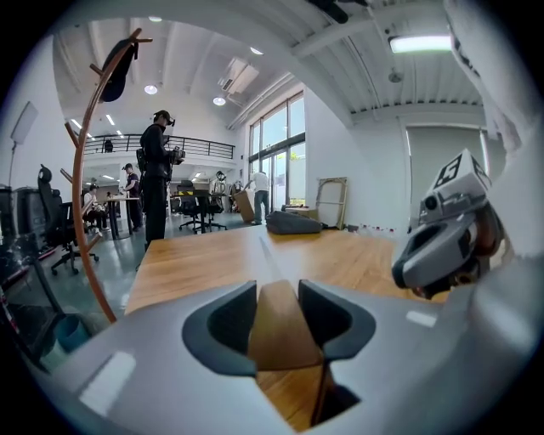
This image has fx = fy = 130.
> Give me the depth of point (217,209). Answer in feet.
About 7.8 ft.
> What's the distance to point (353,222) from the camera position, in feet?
About 7.9 ft.
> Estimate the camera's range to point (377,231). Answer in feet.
About 6.7 ft.
